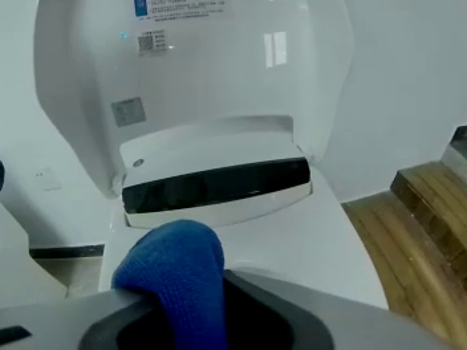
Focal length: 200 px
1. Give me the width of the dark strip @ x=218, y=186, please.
about 4.8 cm
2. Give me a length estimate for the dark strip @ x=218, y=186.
about 29.7 cm
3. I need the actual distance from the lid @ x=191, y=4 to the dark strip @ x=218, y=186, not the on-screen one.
about 27.8 cm
